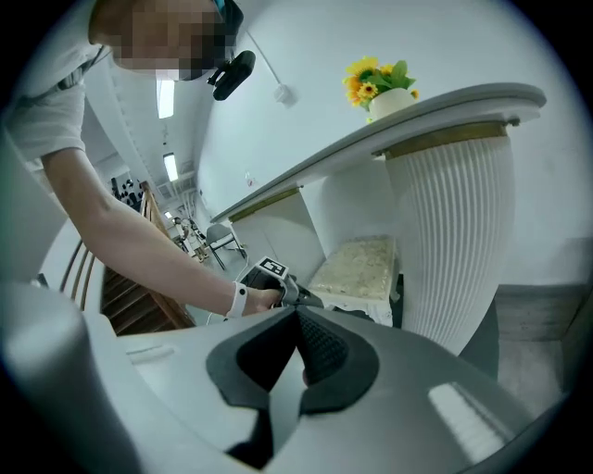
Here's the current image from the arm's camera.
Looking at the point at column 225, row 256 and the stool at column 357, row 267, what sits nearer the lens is the stool at column 357, row 267.
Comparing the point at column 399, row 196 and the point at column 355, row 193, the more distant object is the point at column 355, row 193.
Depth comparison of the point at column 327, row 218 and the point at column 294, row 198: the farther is the point at column 327, row 218.
